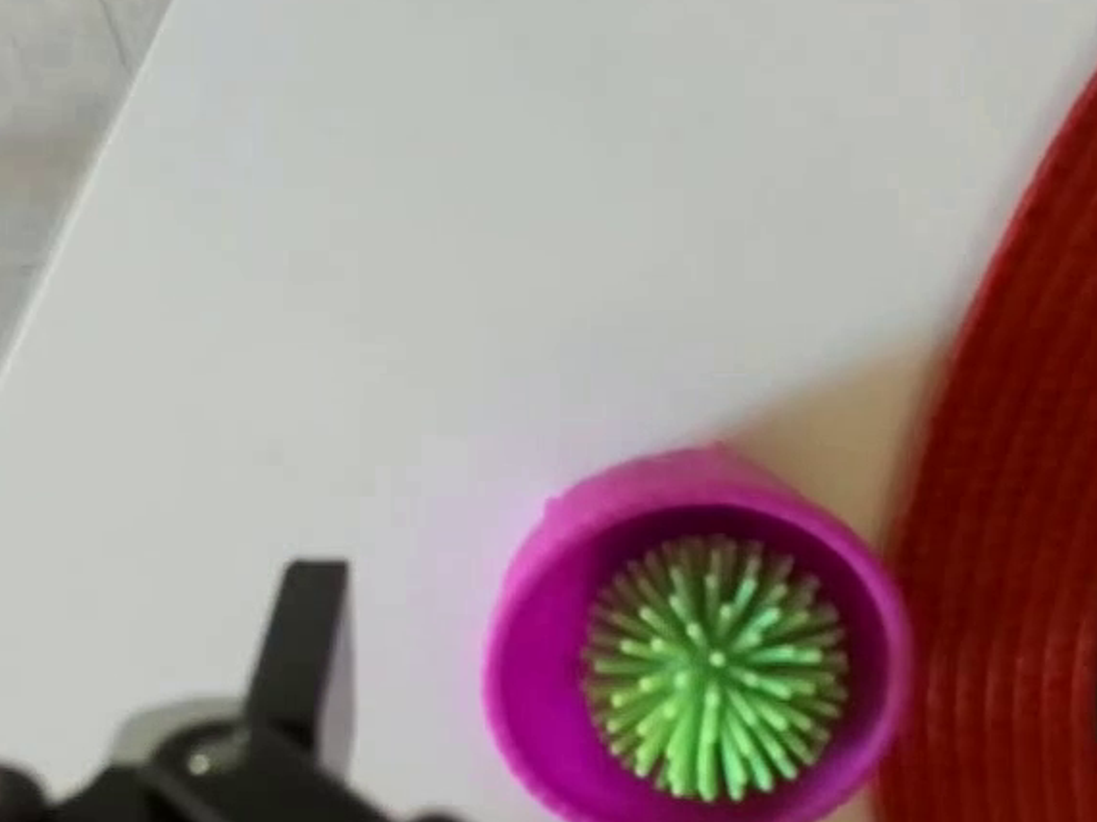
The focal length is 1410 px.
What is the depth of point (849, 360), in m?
0.209
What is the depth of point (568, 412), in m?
0.213
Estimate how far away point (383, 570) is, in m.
0.225
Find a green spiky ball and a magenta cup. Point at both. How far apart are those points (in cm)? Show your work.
Green spiky ball: at (711, 684), depth ≈ 19.4 cm
Magenta cup: at (693, 491), depth ≈ 18.5 cm
Offset across the image ≈ 2.7 cm
Depth offset = 19.4 − 18.5 = 0.9 cm
Distance = √(offset across the image² + depth offset²) = √(2.7² + 0.9²) = 2.8 cm
